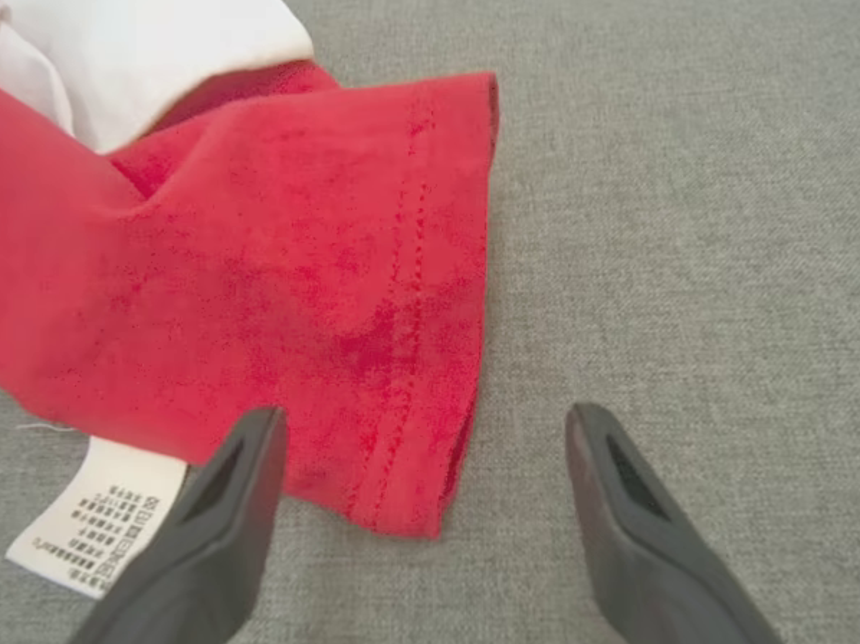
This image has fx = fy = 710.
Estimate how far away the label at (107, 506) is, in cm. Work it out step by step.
Actual span: about 2.9 cm
Edge pixels: (52, 581), (148, 453)
Span in the image = sqrt((148 - 52)^2 + (581 - 453)^2) = 160 px
Depth = focal length * actual span / span in the image = 710 * 2.9 / 160 = 12.9 cm
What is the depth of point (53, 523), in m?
0.14
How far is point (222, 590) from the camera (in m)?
0.08
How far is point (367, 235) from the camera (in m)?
0.13
